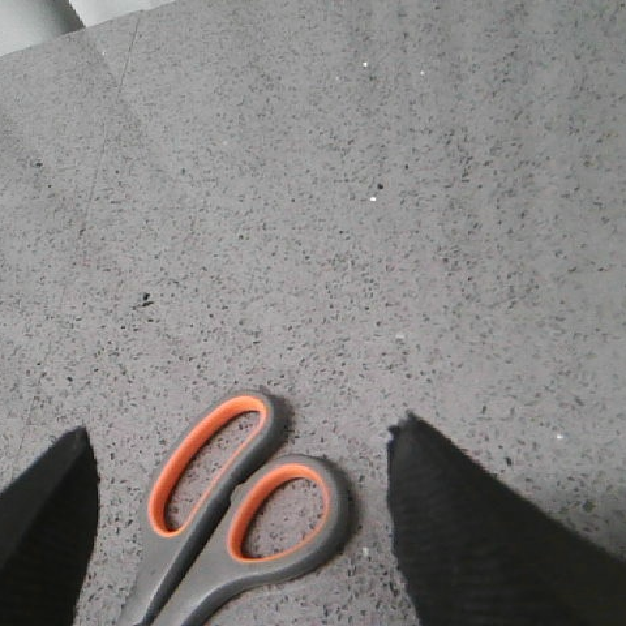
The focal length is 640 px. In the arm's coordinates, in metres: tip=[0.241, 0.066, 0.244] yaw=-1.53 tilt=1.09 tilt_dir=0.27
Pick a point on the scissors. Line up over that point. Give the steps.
Scissors: pixel (197, 566)
Going straight down, the gripper lands at: (408, 620)
Gap right in the picture ≈ -0.070 m
Gap up in the picture ≈ 0.024 m
Picture right, in the arm's axes = (cos(yaw), sin(yaw)) = (cos(-1.53), sin(-1.53)) = (0.041, -0.999)
Picture up, in the arm's axes = (-sin(yaw), cos(yaw)) = (0.999, 0.041)
Move = gap right · picture right + gap up · picture up = -0.070 · (0.041, -0.999) + 0.024 · (0.999, 0.041) = (0.021, 0.071) m
Target = tip + move = (0.241, 0.066) + (0.021, 0.071) = (0.262, 0.137) m
Distance to move = √(0.021² + 0.071²) = 0.074 m
Lined up before the move (within 0.02 m)? 0.074 ≥ 0.02, so no
